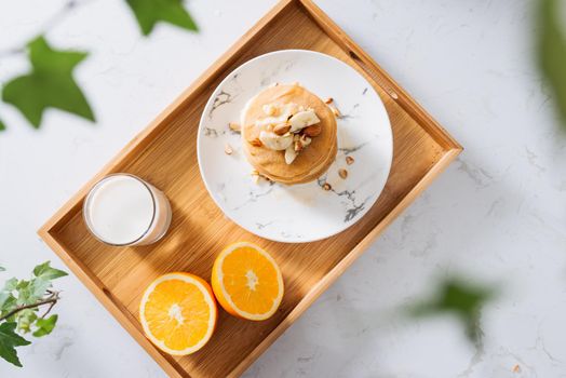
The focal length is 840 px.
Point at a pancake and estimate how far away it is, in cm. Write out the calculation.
Location: (277, 158)
Edges: (259, 93), (318, 176)
Apparent size = sqrt((318 - 259)^2 + (176 - 93)^2) = 102 px
Physical size: about 9.9 cm
Depth = focal length * physical size / apparent size = 840 * 9.9 / 102 = 81.5 cm
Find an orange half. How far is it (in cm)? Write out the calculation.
Location: (178, 313)
Edges: (175, 273), (182, 354)
Apparent size = sqrt((182 - 175)^2 + (354 - 273)^2) = 81 px
Physical size: about 8.2 cm
Depth = focal length * physical size / apparent size = 840 * 8.2 / 81 = 85.0 cm
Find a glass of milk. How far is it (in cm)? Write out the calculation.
Location: (126, 211)
Edges: (84, 203), (170, 219)
Apparent size = sqrt((170 - 84)^2 + (219 - 203)^2) = 87 px
Physical size: about 8.9 cm
Depth = focal length * physical size / apparent size = 840 * 8.9 / 87 = 85.9 cm
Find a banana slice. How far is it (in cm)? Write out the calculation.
Location: (275, 140)
Edges: (259, 137), (292, 143)
Apparent size = sqrt((292 - 259)^2 + (143 - 137)^2) = 34 px
Physical size: about 3.1 cm
Depth = focal length * physical size / apparent size = 840 * 3.1 / 34 = 76.6 cm
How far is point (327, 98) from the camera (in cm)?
85.6
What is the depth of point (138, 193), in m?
0.863
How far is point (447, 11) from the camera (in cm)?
93.7
